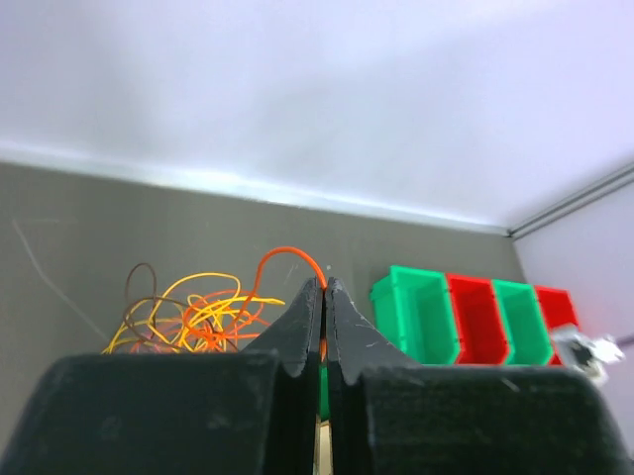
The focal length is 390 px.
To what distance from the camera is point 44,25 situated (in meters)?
0.405

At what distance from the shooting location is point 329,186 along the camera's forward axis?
0.748 m

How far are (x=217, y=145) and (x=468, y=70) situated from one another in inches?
15.06

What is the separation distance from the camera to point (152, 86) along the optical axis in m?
0.491

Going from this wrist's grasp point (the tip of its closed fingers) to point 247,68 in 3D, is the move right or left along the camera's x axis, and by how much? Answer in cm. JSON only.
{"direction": "left", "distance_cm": 9.5}

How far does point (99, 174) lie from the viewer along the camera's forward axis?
0.594 m

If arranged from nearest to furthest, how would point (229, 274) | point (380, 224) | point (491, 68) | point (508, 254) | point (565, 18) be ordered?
point (565, 18) < point (491, 68) < point (229, 274) < point (380, 224) < point (508, 254)

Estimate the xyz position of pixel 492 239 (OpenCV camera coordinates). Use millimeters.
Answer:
(421, 5, 950)

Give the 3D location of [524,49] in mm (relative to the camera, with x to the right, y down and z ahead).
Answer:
(265, -247, 501)

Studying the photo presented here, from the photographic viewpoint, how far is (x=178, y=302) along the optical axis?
0.558 metres

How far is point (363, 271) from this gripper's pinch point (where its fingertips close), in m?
0.588

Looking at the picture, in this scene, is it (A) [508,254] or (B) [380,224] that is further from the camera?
(A) [508,254]

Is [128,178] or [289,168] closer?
[128,178]

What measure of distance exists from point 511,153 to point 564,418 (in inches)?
30.57

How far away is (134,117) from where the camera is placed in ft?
1.758

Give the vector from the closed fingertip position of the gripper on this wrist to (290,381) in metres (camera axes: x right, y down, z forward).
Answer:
(-0.004, -0.003, -0.106)

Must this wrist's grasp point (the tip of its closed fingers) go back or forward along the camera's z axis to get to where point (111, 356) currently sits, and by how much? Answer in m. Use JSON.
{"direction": "back", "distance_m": 0.115}

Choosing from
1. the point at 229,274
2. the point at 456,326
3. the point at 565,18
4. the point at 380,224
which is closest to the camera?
the point at 565,18

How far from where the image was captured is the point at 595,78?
56.1cm

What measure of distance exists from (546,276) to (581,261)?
0.091 metres

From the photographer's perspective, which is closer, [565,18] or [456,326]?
[565,18]

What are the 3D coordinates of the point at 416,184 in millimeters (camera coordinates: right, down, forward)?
(189, -107, 775)

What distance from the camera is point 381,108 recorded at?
573mm

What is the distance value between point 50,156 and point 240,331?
1.265ft

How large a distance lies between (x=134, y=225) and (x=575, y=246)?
3.032ft

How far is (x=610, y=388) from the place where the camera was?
78.3cm

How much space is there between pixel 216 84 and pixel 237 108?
0.047 metres
